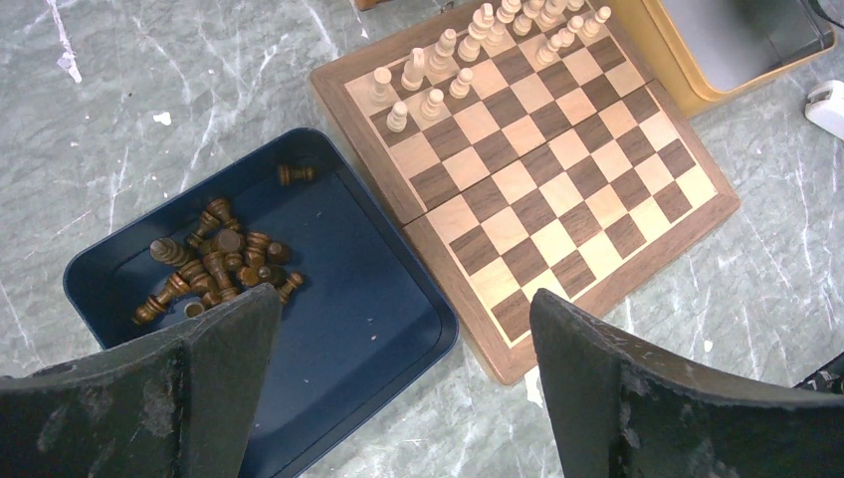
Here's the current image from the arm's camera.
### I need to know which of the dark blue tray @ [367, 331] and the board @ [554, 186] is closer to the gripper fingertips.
The dark blue tray

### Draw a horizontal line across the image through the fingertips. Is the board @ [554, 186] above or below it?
Above

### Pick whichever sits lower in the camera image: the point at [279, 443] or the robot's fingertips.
The point at [279, 443]

